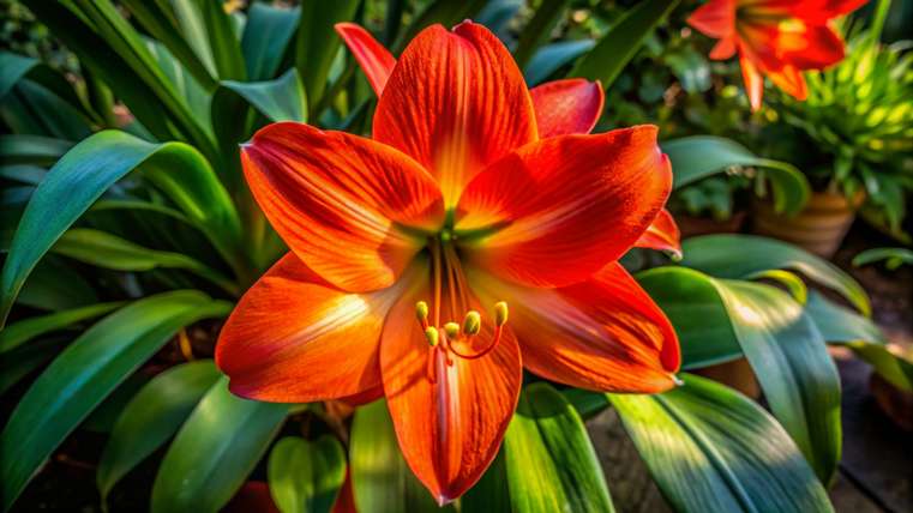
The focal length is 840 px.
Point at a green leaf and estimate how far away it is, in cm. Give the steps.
Pixel: (763, 346)
Endpoints: (660, 267), (840, 428)
Span in pixels = √((840 - 660)² + (428 - 267)²) = 241 px
Real span ≈ 9.7 cm
Depth = focal length · real span / span in pixels = 840 · 9.7 / 241 = 33.8 cm
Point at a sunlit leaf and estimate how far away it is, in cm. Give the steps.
Pixel: (152, 418)
Endpoints: (97, 484), (206, 360)
Span in pixels = √((206 - 97)² + (484 - 360)²) = 165 px
Real span ≈ 6.9 cm
Depth = focal length · real span / span in pixels = 840 · 6.9 / 165 = 35.1 cm
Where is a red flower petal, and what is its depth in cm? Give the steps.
Pixel: (448, 405)
Endpoints: (414, 295), (472, 484)
Span in pixels = √((472 - 414)² + (484 - 295)²) = 198 px
Real span ≈ 6.6 cm
Depth = focal length · real span / span in pixels = 840 · 6.6 / 198 = 28.0 cm
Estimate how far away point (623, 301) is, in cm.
28.9
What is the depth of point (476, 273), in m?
0.32
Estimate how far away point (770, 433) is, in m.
0.33
